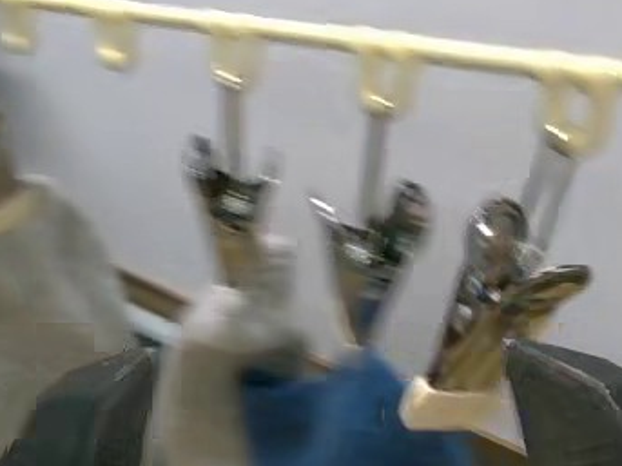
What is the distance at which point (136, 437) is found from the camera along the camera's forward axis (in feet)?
0.28

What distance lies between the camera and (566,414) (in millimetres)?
84

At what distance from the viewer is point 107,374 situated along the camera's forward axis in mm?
86

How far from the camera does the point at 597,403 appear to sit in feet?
0.26

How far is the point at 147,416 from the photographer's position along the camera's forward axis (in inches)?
3.67

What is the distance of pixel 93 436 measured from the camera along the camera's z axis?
0.235 ft

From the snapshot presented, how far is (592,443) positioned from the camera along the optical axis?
0.08 metres

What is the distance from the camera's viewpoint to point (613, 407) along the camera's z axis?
0.08 metres
